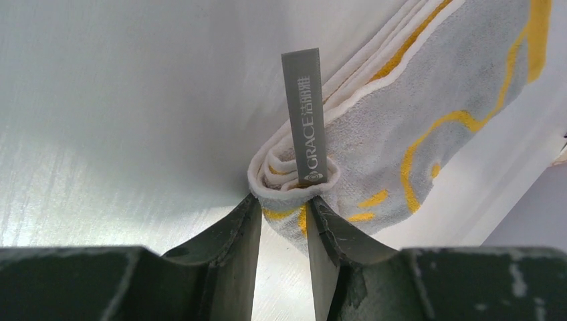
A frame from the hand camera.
To fit around the grey label near (300, 61), the fingers should spread 1.3 cm.
The grey label near (300, 61) sits 9.9 cm from the camera.
The depth of the towel near (449, 61) is 18.1 cm.
